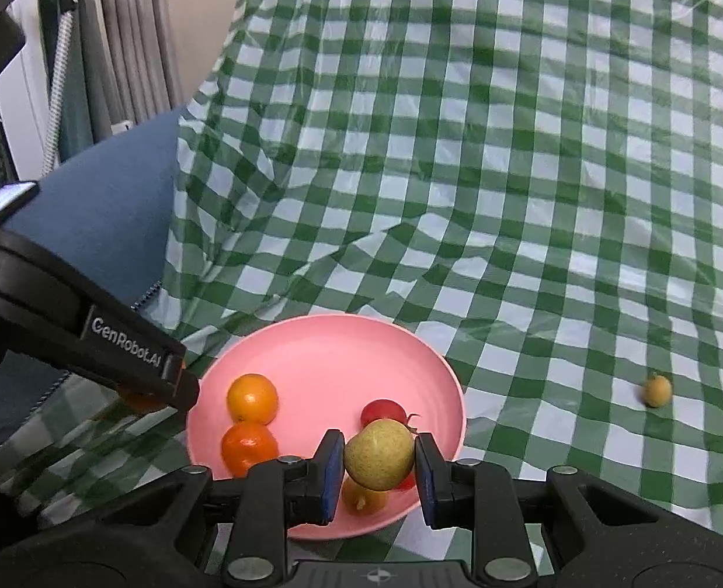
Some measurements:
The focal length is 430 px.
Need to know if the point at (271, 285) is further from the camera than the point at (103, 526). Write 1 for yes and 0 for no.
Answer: 1
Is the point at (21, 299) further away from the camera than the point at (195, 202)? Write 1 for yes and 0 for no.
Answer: 0
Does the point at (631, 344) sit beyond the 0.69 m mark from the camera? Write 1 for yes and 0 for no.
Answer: 0
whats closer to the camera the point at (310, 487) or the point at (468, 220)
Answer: the point at (310, 487)
